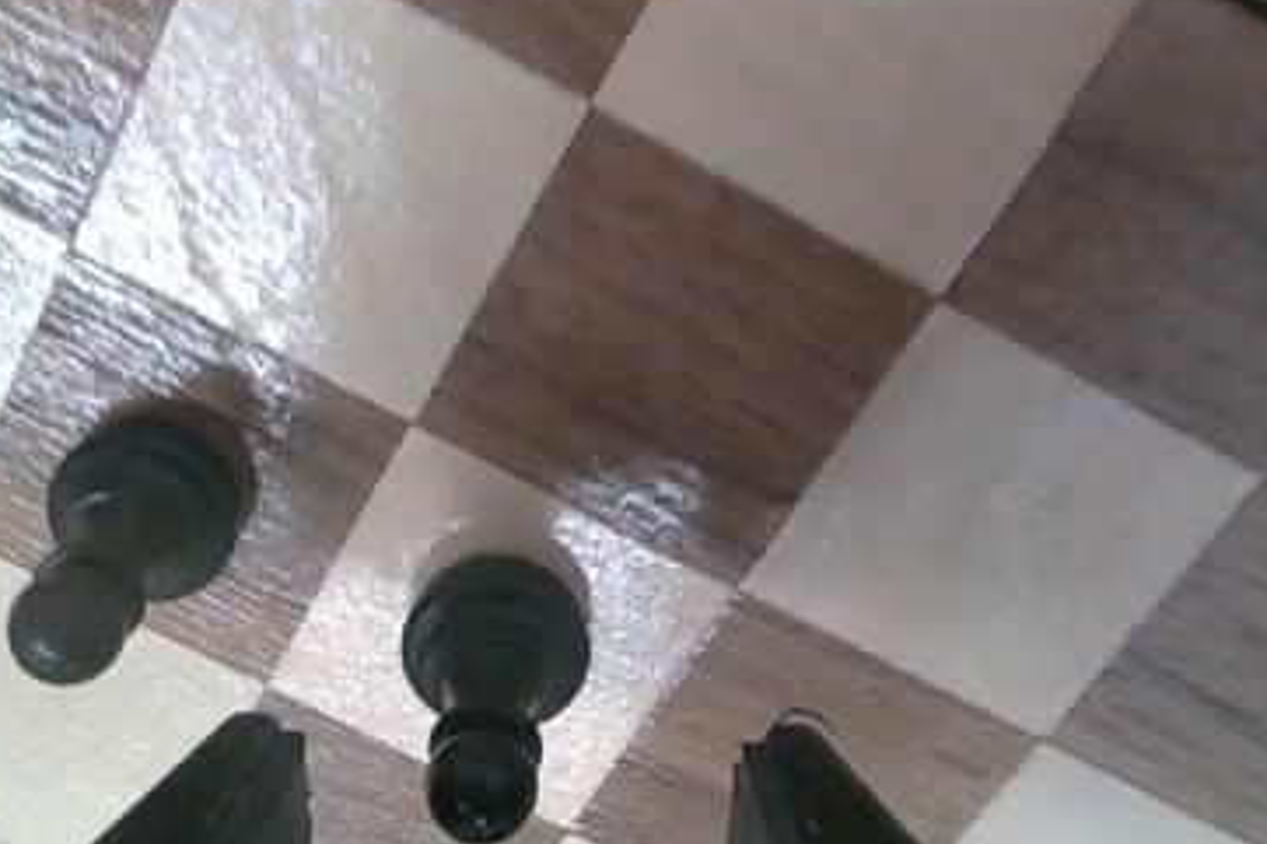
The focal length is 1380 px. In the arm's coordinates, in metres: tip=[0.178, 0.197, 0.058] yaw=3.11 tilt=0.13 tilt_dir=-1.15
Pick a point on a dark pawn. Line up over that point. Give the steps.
Dark pawn: at (495, 628)
Where the gripper would land: (535, 765)
Offset right in the picture: about -0.004 m
Offset up in the picture: about 0.003 m
Picture right, in the arm's axes = (cos(yaw), sin(yaw)) = (cos(3.11), sin(3.11)) = (-1.000, 0.032)
Picture up, in the arm's axes = (-sin(yaw), cos(yaw)) = (-0.032, -1.000)
Move = offset right * picture right + offset up * picture up = -0.004 * (-1.000, 0.032) + 0.003 * (-0.032, -1.000) = (0.004, -0.003) m
Goal = tip + move = (0.178, 0.197) + (0.004, -0.003) = (0.182, 0.194) m
Distance to move = sqrt(0.004^2 + (-0.003)^2) = 0.005 m
Lined up before the move (within 0.02 m)? 0.005 < 0.02, so yes
